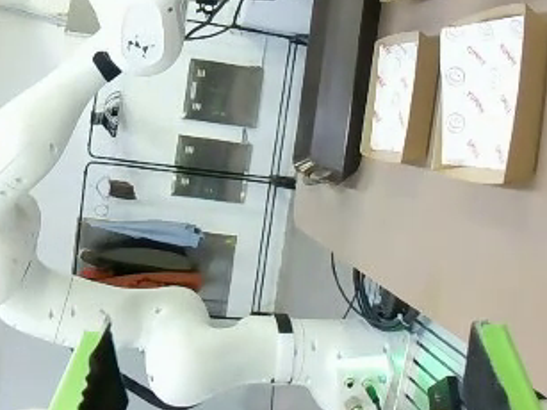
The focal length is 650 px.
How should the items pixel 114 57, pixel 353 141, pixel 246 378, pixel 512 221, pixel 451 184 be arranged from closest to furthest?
pixel 512 221 → pixel 451 184 → pixel 114 57 → pixel 353 141 → pixel 246 378

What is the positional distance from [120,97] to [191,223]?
0.958 metres

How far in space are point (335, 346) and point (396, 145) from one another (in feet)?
1.372

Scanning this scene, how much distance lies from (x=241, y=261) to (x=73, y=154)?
1316mm

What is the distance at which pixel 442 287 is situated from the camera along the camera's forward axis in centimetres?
61.7

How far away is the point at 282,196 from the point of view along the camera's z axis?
4.387m

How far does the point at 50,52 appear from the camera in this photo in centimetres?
404.7

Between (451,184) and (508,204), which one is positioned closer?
(508,204)

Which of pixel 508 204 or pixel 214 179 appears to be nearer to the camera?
pixel 508 204

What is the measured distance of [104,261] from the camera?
157.03 inches

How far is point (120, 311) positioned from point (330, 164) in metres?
0.382

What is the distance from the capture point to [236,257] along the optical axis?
433.9 cm

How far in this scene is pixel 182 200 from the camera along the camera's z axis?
4.254 metres

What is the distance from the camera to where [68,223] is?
4.098m

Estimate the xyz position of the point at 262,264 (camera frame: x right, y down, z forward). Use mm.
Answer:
(-72, 405, 4379)

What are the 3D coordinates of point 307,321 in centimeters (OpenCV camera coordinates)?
(5.5, 19.1, 105.1)

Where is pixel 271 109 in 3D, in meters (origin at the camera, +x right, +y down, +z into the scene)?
(-0.012, -0.643, 4.356)

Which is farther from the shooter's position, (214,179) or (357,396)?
(214,179)

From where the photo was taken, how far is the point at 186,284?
4066mm

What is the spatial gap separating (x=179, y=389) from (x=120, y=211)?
3.354 m

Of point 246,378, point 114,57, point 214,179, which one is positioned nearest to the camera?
point 114,57

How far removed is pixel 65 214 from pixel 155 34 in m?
3.601

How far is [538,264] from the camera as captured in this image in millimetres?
469
